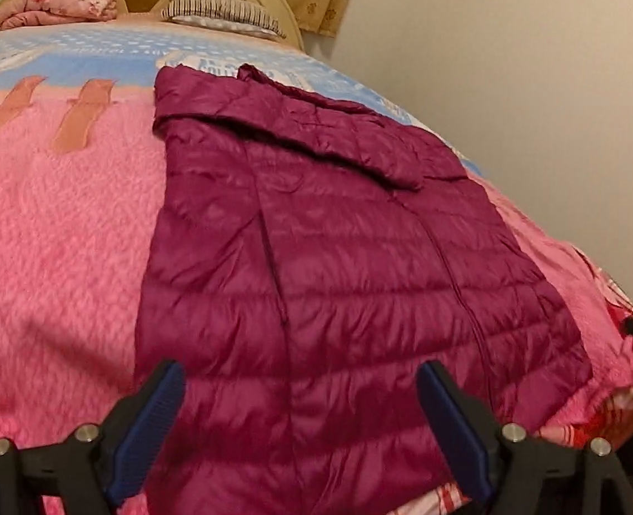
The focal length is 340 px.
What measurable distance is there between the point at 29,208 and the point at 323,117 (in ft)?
1.00

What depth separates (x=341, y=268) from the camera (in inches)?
8.51

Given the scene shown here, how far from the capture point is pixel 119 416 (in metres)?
0.07

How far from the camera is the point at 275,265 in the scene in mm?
201

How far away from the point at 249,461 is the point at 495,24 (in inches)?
73.03

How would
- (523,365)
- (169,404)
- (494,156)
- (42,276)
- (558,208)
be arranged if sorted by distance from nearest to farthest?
(169,404) → (42,276) → (523,365) → (558,208) → (494,156)

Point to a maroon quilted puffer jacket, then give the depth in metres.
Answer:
(335, 281), 0.208 metres

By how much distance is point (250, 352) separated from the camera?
6.54 inches

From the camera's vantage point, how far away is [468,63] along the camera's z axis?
1379 mm

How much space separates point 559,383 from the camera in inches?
10.38

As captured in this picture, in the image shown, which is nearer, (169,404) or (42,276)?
(169,404)

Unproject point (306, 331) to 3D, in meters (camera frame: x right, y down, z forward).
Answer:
(-0.005, 0.040, 0.182)

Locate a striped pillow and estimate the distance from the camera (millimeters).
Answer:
(218, 11), 1155 millimeters

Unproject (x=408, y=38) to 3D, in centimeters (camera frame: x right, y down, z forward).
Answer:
(56.9, -131.6, 168.5)

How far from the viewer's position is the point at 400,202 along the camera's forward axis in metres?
0.32

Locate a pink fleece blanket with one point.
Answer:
(1,281)

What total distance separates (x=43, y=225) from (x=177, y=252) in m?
0.09

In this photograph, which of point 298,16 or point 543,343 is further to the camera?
point 298,16

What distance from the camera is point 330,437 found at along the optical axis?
0.17 meters

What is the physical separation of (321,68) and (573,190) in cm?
104.9
